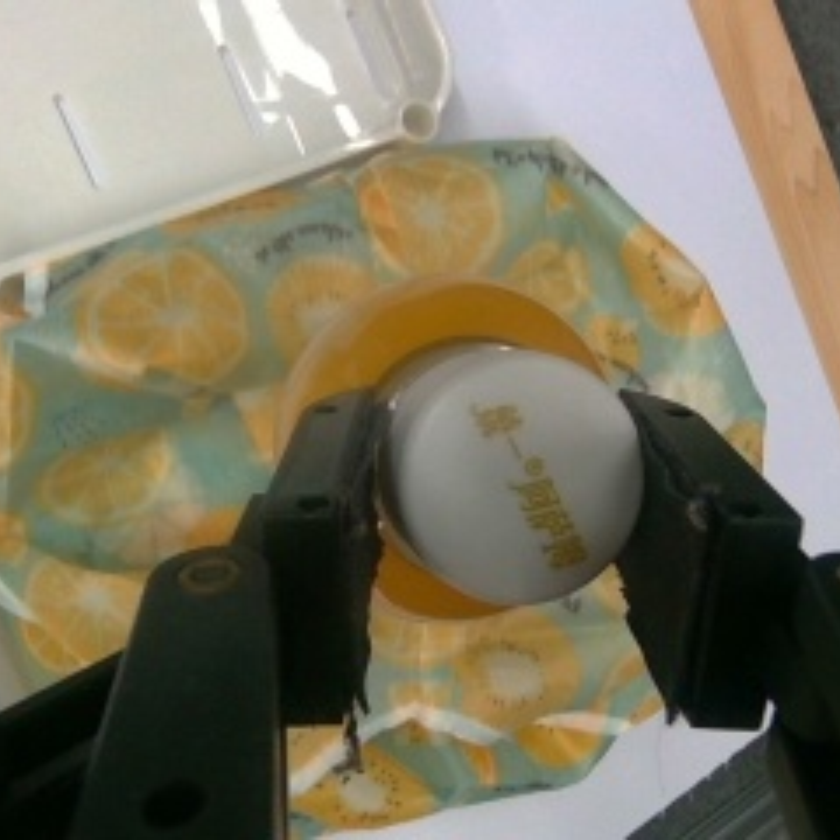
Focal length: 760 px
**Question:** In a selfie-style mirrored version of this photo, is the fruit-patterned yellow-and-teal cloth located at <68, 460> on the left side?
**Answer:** no

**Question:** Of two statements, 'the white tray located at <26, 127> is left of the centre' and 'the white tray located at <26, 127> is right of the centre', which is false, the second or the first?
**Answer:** the second

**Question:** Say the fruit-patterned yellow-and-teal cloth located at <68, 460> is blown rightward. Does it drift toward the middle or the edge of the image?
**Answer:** the middle

